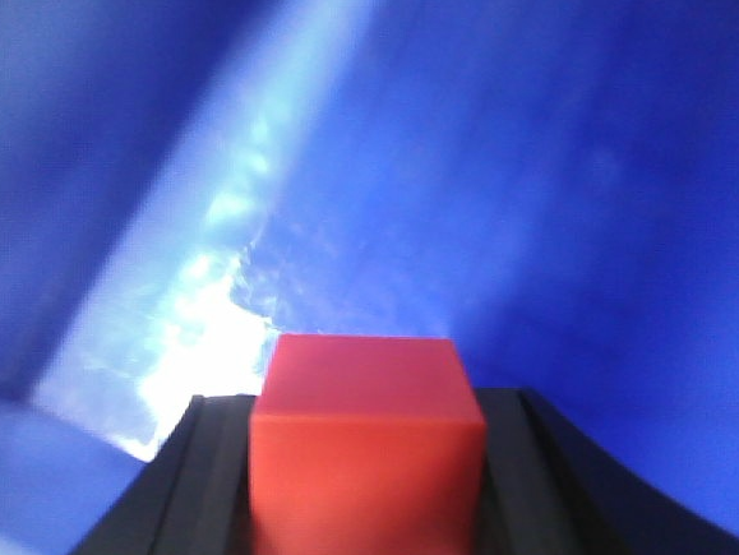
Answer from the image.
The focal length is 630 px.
the red cube camera distance ... 9.1 centimeters
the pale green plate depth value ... Not in the image
